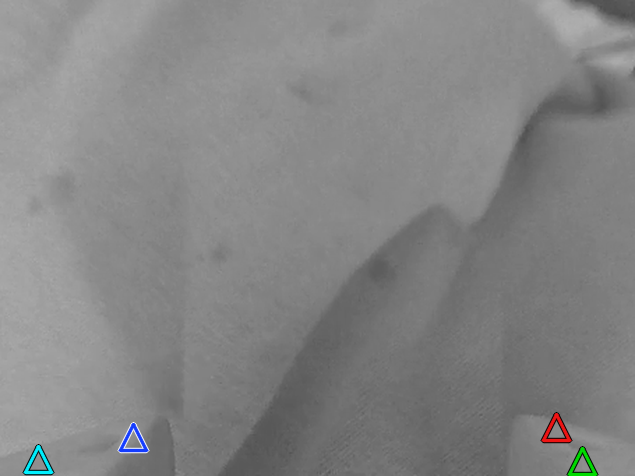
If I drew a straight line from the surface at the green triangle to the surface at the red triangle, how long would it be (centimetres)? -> about 1.1 cm
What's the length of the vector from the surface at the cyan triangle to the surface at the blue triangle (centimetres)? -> about 1.2 cm
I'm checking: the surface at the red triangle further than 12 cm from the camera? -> no
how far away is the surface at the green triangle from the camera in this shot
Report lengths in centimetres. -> about 7.1 cm
